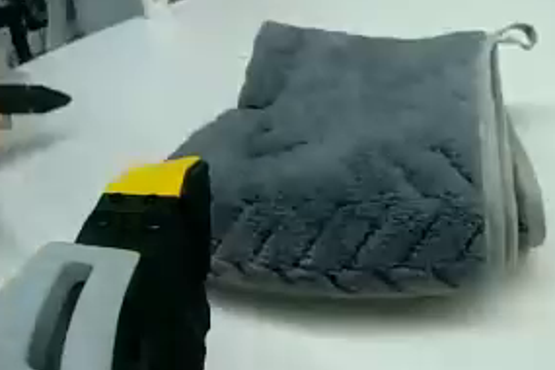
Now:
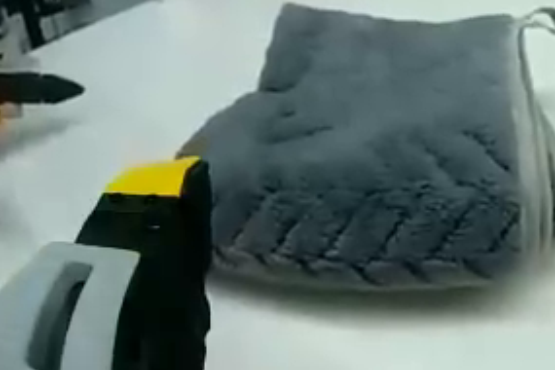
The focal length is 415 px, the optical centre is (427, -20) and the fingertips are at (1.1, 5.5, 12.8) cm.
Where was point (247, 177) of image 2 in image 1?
[226, 191]
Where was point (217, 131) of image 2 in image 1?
[199, 146]
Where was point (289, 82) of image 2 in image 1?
[267, 100]
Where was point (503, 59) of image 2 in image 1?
[473, 75]
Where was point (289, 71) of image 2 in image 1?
[267, 88]
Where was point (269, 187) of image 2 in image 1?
[247, 200]
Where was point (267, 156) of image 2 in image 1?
[247, 170]
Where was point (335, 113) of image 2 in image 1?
[311, 129]
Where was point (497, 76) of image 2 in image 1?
[467, 92]
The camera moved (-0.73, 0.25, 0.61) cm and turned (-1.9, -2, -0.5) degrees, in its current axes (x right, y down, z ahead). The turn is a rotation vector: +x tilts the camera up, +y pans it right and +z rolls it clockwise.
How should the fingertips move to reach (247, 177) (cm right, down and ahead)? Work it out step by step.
Match in image 1: (226, 191)
Lens distortion: too large to triangulate
Depth: about 13.8 cm
Right of the camera: about -7.1 cm
Down from the camera: about 7.7 cm
From the fingertips = (right, down, depth) - fingertips = (-7.1, 7.7, 13.8) - (1.1, 5.5, 12.8) = (-8.2, 2.2, 1.0) cm
Is that point where the fingertips would close? no
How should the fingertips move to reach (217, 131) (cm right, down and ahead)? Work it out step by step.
Match in image 1: (199, 146)
Lens distortion: too large to triangulate
Depth: about 17.3 cm
Right of the camera: about -10.2 cm
Down from the camera: about 7.3 cm
From the fingertips = (right, down, depth) - fingertips = (-10.2, 7.3, 17.3) - (1.1, 5.5, 12.8) = (-11.3, 1.8, 4.5) cm
Is that point where the fingertips would close? no
